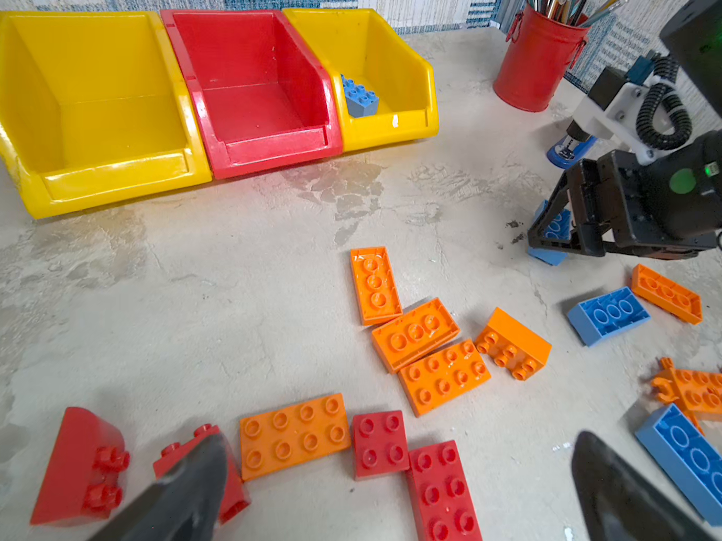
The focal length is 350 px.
Tell me how far the end effector's fingertips are from the orange lego at (287, 436).
[a] 34 mm
[b] 151 mm
[c] 72 mm

[b]

Tell me the gap between the fingertips and the orange brick at (444, 375).
[a] 89 mm
[b] 173 mm

[b]

